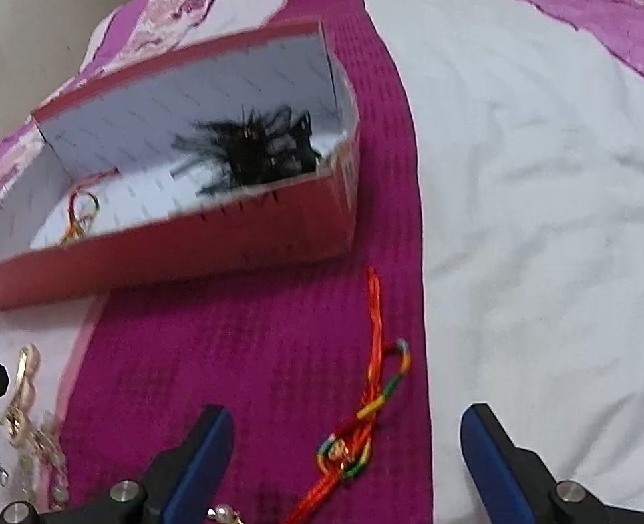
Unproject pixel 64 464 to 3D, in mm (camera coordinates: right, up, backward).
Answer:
(-123, -90, -145)

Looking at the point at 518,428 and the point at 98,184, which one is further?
the point at 98,184

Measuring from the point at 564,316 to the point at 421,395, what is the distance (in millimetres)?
69

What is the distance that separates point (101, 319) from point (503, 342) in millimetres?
205

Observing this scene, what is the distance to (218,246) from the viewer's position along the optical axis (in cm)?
19.2

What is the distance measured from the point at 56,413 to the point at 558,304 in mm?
246

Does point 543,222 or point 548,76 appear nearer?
point 543,222

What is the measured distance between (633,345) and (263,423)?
15.2 cm

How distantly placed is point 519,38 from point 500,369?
1.386 feet

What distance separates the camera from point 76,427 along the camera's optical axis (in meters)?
0.160

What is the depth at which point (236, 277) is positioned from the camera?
20.5 centimetres

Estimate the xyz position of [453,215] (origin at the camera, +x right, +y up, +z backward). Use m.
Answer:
(0.066, 0.025, -0.200)

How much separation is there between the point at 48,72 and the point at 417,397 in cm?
241.8

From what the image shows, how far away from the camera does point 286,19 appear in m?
0.637

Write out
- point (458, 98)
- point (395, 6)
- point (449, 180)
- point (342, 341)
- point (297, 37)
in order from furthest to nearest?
point (395, 6), point (458, 98), point (297, 37), point (449, 180), point (342, 341)

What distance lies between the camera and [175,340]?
0.184 metres

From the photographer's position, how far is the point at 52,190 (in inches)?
12.56

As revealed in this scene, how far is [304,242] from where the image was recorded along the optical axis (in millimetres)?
195

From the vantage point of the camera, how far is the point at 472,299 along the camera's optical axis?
0.162 meters

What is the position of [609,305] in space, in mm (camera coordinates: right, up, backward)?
(122, -15, -143)

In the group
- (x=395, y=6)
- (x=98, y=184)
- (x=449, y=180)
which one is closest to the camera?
(x=449, y=180)

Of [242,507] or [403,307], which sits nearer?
[242,507]

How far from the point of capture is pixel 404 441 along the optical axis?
0.130 metres
